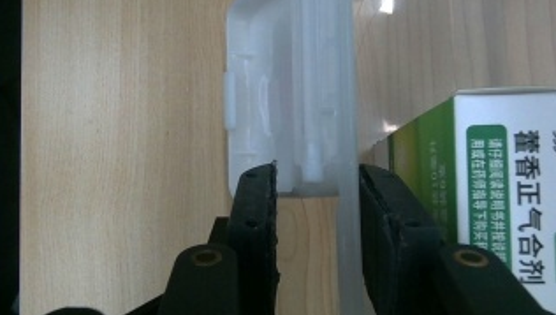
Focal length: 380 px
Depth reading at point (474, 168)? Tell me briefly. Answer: It's roughly 8.7 centimetres from the lens.
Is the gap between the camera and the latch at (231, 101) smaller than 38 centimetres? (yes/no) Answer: Yes
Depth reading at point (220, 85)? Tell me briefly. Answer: The depth is 18.6 centimetres.
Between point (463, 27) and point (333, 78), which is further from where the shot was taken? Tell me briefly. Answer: Point (463, 27) is the farther one.
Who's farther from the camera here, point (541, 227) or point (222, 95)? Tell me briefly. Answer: Point (222, 95) is deeper.
